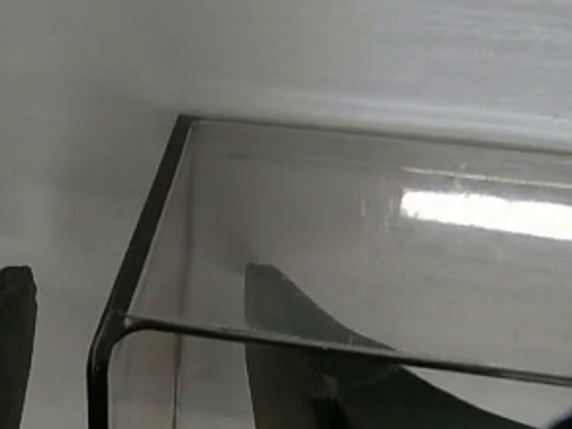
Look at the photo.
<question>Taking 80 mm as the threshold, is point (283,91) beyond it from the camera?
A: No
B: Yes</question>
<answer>B</answer>
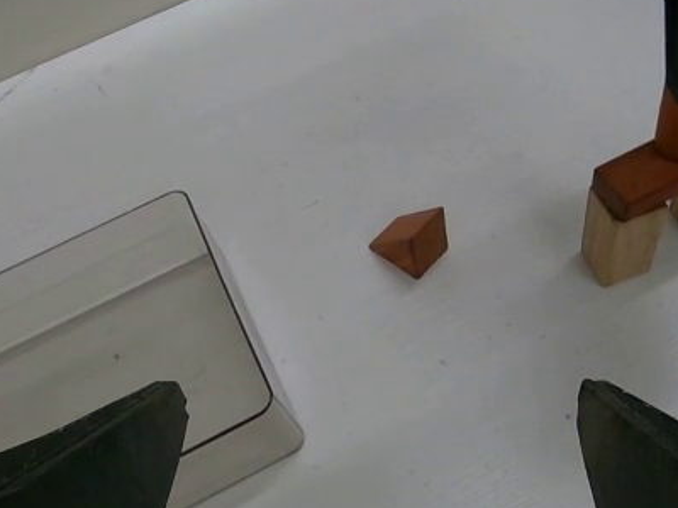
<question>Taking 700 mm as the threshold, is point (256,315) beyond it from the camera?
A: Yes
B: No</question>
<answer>B</answer>
